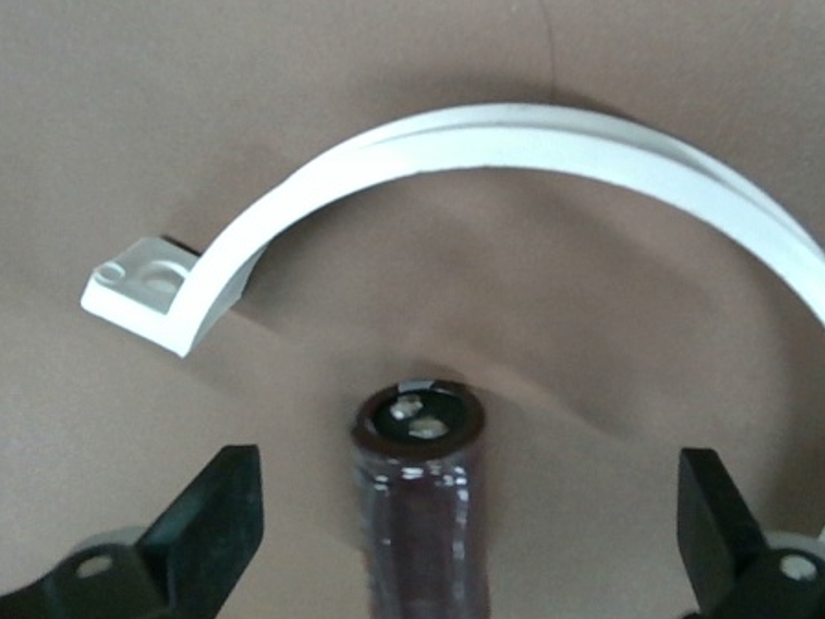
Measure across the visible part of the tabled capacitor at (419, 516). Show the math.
Real size ≈ 2.6 cm
Edges: (361, 517), (483, 515)
Size in the image = √((483 − 361)² + (517 − 515)²) = 122 px
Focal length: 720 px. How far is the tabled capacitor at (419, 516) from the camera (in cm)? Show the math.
Distance = focal length × real size ÷ size in the image = 720 × 2.6 ÷ 122 = 15.3 cm
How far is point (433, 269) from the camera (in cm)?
16.0
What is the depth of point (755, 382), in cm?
15.7
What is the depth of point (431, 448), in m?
0.147
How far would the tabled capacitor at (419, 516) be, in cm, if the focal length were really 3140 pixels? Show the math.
Distance = focal length × real size ÷ size in the image = 3140 × 2.6 ÷ 122 = 66.9 cm
